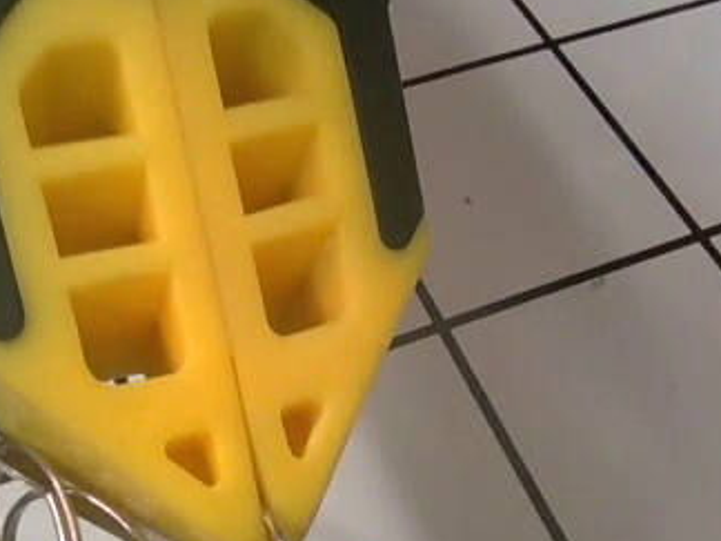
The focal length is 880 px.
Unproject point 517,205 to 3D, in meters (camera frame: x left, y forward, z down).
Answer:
(-0.054, 0.314, -0.022)

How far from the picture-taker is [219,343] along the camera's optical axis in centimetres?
9.0

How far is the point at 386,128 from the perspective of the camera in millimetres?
99

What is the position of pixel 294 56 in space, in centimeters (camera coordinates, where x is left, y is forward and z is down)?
(0.7, 9.6, -2.3)

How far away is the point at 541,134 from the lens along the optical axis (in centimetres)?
33.3

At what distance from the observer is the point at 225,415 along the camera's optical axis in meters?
0.089

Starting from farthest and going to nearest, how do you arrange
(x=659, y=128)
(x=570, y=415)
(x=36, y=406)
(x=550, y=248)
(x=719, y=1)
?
(x=719, y=1) → (x=659, y=128) → (x=550, y=248) → (x=570, y=415) → (x=36, y=406)

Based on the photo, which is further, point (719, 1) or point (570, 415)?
point (719, 1)

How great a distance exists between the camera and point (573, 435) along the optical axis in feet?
0.879

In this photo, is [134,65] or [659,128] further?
[659,128]

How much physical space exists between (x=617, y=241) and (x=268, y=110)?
9.31 inches

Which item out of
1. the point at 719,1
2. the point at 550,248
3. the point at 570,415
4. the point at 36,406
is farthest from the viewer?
the point at 719,1

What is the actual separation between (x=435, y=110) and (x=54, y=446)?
26.3cm

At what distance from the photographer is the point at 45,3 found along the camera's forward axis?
0.279 feet

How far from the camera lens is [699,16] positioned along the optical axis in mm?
378

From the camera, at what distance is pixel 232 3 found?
9.2 cm

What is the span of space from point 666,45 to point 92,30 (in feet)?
1.063

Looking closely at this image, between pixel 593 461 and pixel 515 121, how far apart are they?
0.437ft

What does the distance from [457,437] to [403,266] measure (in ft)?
0.567

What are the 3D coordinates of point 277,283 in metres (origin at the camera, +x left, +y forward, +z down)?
(0.010, 0.099, 0.002)

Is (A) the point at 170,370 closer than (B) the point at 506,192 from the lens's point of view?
Yes

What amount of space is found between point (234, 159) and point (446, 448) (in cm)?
18.3

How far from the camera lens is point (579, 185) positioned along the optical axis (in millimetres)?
322
